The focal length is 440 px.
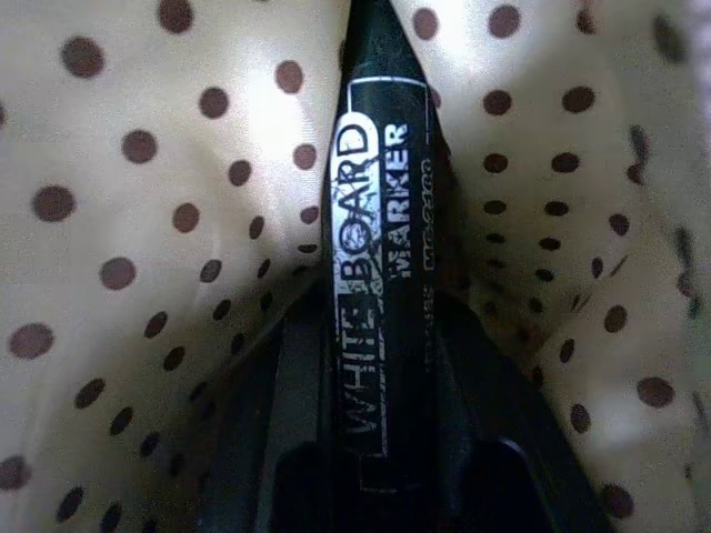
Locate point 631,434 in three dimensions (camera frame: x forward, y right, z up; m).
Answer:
(0.065, 0.042, -0.025)

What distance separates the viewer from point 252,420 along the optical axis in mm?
61

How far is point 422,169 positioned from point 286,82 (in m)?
0.02

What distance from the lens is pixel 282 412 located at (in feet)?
0.20

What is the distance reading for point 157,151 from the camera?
0.06 meters

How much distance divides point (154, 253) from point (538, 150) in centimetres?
6.2

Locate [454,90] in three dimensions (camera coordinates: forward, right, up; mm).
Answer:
(68, 16, 27)

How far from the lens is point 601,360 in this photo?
70mm

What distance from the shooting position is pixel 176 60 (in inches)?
2.29

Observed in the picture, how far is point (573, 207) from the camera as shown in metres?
0.07

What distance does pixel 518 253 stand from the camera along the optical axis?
8.8 centimetres

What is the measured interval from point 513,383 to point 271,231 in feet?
0.15

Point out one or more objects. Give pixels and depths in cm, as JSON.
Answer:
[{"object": "whiteboard marker", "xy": [378, 255], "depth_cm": 6.8}]

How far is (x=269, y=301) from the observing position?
0.09 meters

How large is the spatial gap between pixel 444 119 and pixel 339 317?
3.6cm

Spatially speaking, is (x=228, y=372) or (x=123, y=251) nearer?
(x=123, y=251)
